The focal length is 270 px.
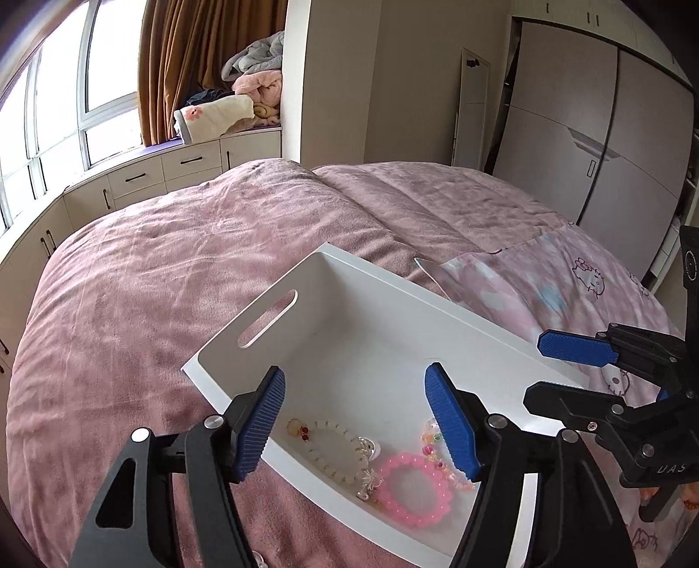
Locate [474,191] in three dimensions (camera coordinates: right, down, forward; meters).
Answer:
(0.431, -0.390, 0.819)

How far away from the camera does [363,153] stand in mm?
1366

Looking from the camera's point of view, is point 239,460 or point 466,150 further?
point 466,150

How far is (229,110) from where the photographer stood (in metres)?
1.082

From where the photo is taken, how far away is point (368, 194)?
628 mm

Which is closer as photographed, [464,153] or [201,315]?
[201,315]

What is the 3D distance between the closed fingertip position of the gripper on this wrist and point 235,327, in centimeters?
13.4

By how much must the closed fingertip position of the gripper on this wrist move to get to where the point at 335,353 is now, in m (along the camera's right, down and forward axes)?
(-0.019, 0.024, 0.174)

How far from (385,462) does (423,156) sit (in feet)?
6.426

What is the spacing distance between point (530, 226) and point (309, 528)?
897 mm

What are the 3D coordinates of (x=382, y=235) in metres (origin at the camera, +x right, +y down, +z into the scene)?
(0.047, -0.103, 0.408)

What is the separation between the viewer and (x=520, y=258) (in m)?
0.517

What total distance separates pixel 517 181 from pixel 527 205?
1.403 m

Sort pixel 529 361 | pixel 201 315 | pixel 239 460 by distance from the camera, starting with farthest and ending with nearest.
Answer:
pixel 201 315 → pixel 529 361 → pixel 239 460

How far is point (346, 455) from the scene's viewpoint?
0.737 ft

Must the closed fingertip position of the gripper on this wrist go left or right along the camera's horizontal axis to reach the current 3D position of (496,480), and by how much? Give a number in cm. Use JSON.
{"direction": "right", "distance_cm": 3.8}

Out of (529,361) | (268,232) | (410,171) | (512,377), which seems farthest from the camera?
(410,171)

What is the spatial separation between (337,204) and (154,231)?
39.7cm

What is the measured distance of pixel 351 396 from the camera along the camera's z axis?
0.882 ft

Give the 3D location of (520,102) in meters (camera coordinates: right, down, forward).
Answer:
(1.418, -1.671, 1.443)

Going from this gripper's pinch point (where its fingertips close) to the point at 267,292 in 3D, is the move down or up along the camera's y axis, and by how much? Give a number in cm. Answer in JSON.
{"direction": "up", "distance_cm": 4.3}

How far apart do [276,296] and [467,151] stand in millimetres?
2196

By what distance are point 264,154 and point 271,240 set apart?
1308mm

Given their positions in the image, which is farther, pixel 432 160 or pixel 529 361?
pixel 432 160

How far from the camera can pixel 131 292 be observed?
1.064ft

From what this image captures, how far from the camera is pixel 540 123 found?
4.568ft

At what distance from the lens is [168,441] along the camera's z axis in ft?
0.217
